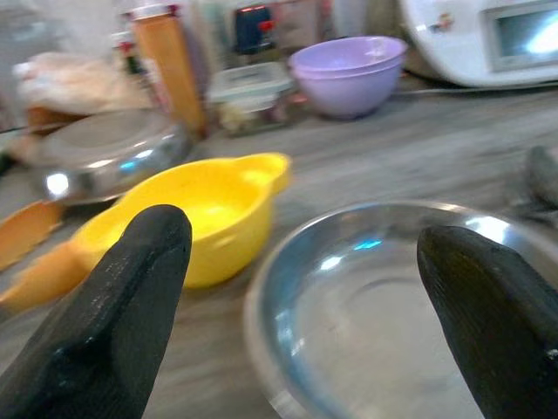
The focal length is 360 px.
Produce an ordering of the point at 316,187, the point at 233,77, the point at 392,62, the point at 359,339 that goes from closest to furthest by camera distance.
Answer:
the point at 359,339
the point at 316,187
the point at 392,62
the point at 233,77

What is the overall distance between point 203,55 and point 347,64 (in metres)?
0.298

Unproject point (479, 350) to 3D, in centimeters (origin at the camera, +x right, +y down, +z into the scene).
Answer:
(4.2, 3.0, 7.5)

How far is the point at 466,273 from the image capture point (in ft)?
0.256

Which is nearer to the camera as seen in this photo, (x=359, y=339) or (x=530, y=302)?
(x=530, y=302)

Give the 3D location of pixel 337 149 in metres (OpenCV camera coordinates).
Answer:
(0.061, -0.066, 0.394)

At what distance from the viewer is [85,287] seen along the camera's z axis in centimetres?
6.3

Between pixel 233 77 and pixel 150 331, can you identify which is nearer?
pixel 150 331

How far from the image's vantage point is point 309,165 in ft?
1.244

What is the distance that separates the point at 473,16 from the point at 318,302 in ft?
1.350

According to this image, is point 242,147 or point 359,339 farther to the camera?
point 242,147

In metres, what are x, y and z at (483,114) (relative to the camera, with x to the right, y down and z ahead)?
(0.223, -0.105, 0.392)

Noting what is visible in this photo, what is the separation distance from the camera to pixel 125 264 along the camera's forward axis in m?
0.068

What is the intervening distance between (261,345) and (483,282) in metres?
0.142

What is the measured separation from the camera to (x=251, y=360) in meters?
0.200

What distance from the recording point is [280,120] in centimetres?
47.3

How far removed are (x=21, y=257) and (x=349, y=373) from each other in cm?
31.4

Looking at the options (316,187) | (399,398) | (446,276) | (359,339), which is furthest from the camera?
(316,187)

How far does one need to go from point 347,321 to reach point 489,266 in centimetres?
14.8

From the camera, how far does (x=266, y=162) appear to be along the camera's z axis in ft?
0.859

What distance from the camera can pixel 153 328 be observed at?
0.240 feet

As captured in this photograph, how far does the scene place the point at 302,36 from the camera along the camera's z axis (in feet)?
1.709
